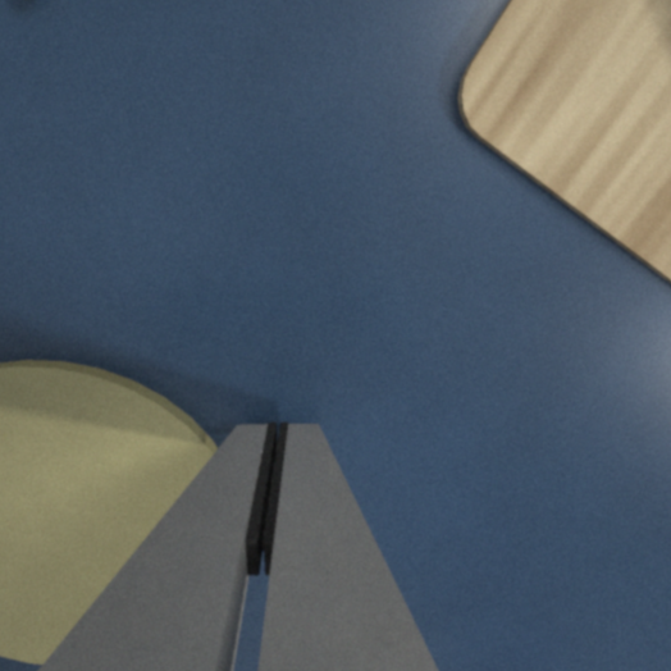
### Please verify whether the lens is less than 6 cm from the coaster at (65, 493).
no

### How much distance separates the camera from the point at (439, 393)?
11.5 cm

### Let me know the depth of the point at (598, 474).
12.6 cm

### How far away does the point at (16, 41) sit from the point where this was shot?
8.4 cm

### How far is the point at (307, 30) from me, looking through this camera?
8.7 cm

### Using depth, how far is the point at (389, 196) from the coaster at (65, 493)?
10.4 cm

